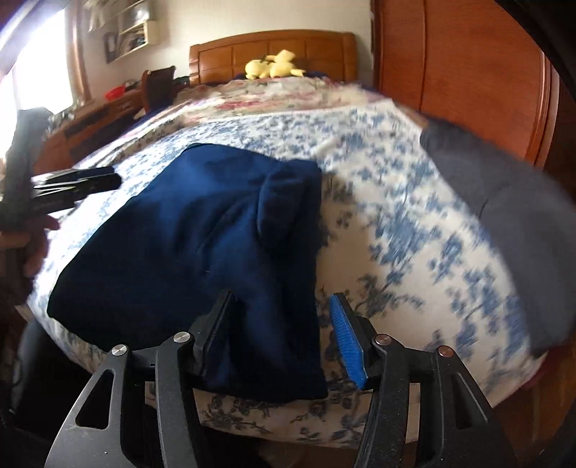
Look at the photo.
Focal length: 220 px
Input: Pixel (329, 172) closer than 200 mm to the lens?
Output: no
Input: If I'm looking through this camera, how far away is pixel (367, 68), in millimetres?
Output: The camera is 1405 mm from pixel (367, 68).
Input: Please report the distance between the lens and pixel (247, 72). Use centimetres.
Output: Depth: 132.9 cm.
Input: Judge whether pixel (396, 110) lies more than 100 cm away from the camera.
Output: no
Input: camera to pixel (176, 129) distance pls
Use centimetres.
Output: Roughly 67.1 cm from the viewpoint.
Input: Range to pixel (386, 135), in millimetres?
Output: Pixel (386, 135) sits about 448 mm away.
